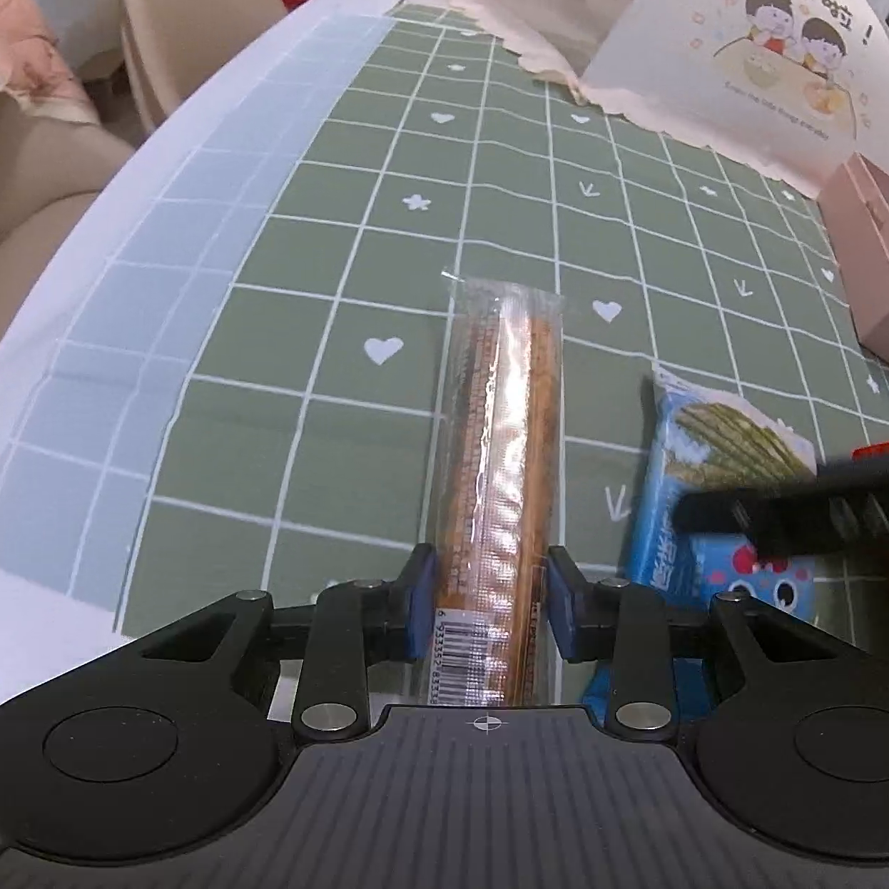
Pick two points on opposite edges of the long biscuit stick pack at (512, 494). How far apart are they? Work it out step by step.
Real size ≈ 3.2 cm
Endpoints: (441, 491), (553, 496)
Size in the image = √((553 - 441)² + (496 - 491)²) = 112 px
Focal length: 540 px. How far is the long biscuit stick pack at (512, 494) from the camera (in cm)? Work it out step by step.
Distance from the camera = focal length × real size / size in the image = 540 × 3.2 / 112 = 15.4 cm
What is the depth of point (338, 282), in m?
0.220
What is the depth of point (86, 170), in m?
0.610
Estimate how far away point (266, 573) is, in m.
0.157
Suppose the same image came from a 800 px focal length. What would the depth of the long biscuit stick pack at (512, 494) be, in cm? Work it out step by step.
Distance from the camera = focal length × real size / size in the image = 800 × 3.2 / 112 = 22.9 cm
